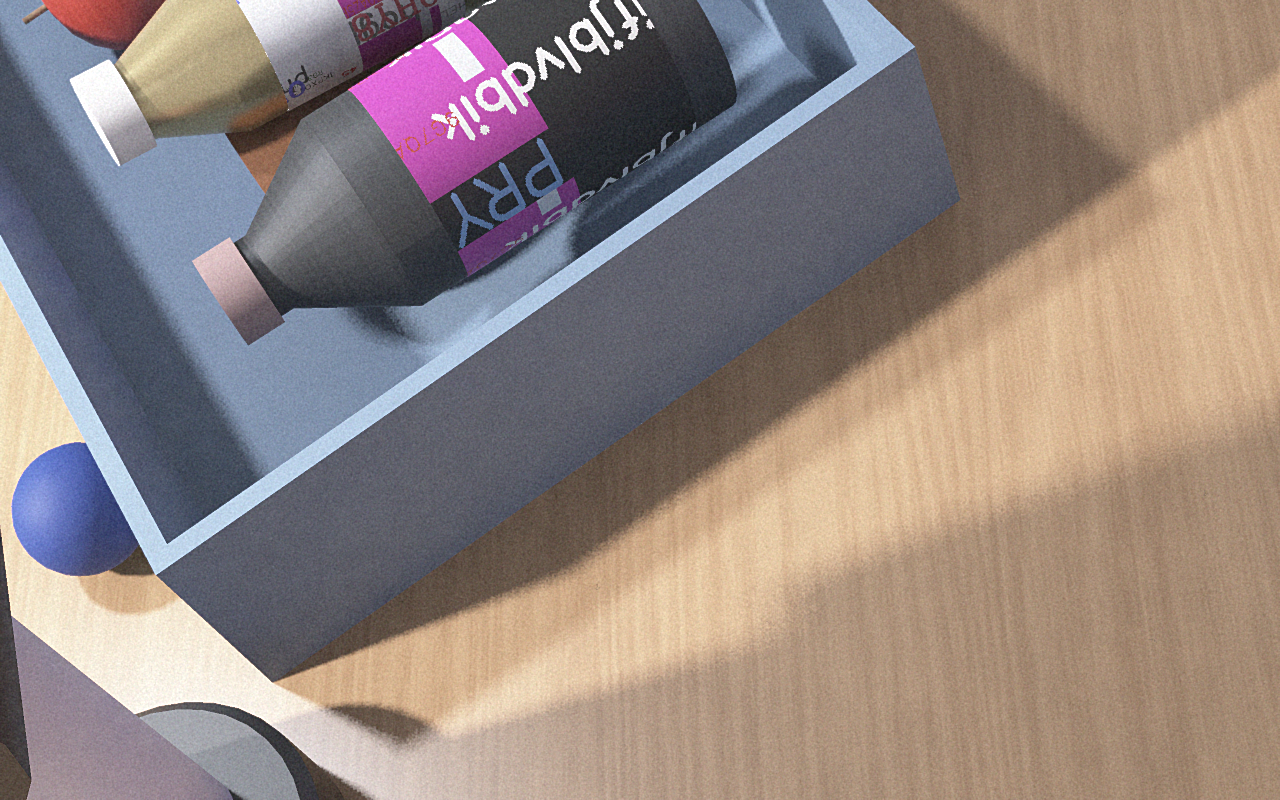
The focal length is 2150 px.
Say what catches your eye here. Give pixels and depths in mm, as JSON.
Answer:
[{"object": "ball", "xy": [70, 514], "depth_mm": 666}]

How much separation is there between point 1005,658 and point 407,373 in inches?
8.73

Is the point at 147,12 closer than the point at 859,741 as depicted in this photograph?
No

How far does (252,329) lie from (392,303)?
1.65 inches

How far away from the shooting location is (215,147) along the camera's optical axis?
78.0 centimetres

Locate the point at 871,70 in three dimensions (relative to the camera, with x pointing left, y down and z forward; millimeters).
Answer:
(-66, -94, 613)

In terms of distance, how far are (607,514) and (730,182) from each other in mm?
111

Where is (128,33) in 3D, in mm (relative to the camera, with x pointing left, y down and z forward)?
(187, -134, 787)

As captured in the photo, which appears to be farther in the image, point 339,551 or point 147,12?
point 147,12

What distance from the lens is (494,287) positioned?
708 mm

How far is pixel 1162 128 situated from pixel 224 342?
1.036 ft

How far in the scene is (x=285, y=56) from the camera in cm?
65.7

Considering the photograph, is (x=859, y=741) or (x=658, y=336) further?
(x=658, y=336)

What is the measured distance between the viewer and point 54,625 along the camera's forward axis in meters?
0.694

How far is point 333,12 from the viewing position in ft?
2.161

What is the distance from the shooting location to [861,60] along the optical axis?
2.121ft

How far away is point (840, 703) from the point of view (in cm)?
59.9

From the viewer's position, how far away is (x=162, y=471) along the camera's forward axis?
678 mm
